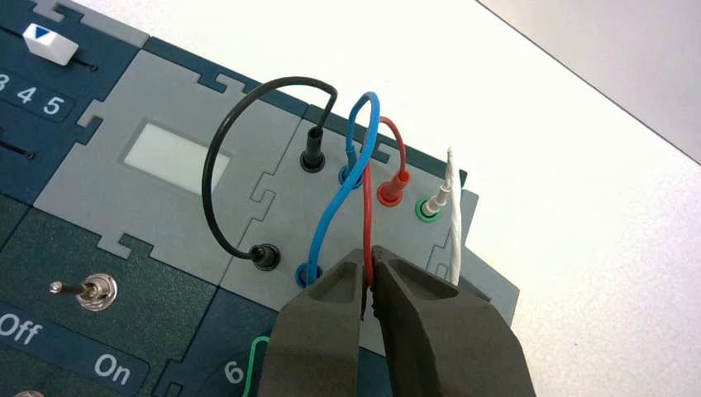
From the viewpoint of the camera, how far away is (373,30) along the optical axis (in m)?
0.32

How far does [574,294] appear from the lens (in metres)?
0.28

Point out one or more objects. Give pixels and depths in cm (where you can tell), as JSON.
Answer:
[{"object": "white wire", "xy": [455, 197]}, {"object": "blue wire", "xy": [328, 214]}, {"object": "red wire", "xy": [367, 222]}, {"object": "red plug", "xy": [390, 192], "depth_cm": 18.0}, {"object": "black wire", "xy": [211, 157]}]

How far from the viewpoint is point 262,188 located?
186mm

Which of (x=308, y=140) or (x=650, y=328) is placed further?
(x=650, y=328)

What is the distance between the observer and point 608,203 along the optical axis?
307mm

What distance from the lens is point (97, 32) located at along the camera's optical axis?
0.644 feet

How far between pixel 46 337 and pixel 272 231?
11.0 centimetres

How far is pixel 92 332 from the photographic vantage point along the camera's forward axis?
0.16 metres

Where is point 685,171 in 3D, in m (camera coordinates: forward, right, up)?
(0.325, 0.313, 0.023)

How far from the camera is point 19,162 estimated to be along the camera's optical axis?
0.17m

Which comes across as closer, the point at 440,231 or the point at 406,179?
the point at 406,179

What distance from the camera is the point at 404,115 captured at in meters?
0.30

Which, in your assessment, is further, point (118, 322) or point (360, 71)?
point (360, 71)

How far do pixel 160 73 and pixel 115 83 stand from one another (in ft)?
0.08

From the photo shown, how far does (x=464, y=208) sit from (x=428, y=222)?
2.3 centimetres

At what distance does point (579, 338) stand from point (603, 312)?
3.2 centimetres

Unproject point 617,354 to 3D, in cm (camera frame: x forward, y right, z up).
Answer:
(27.5, 21.3, -12.5)
